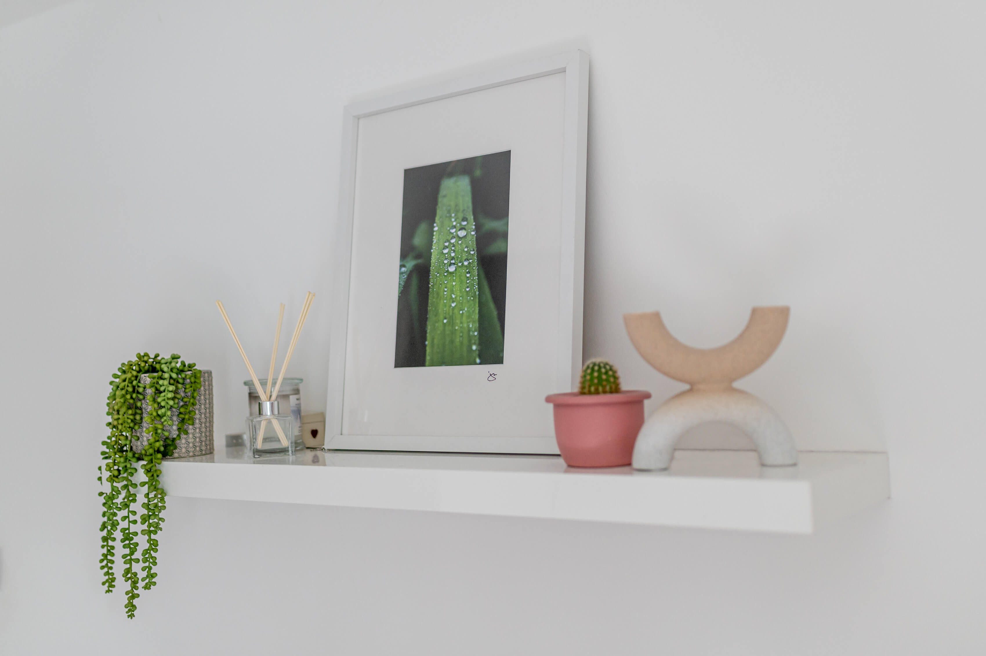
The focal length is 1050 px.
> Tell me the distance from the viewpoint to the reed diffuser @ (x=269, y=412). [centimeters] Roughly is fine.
Approximately 145cm.
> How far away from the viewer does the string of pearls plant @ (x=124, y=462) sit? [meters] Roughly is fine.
1.45m, roughly.
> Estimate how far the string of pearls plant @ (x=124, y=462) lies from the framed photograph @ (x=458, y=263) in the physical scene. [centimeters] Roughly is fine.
Roughly 54cm.
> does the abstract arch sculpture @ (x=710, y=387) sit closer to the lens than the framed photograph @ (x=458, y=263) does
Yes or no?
yes
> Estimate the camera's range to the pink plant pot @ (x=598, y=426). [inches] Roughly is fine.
Close to 45in.
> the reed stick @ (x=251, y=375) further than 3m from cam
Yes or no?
no
